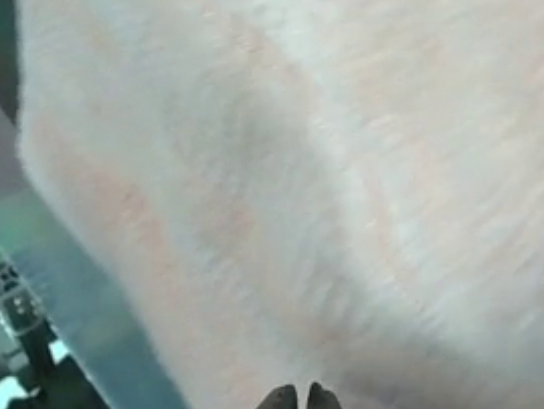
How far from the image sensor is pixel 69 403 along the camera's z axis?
3.248 ft

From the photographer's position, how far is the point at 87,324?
57.4 cm

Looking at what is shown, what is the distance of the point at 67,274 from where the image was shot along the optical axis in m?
0.514

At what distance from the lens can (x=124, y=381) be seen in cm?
58.4

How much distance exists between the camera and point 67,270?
50.9 cm

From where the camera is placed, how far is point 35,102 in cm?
24.7

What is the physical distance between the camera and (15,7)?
0.285 meters
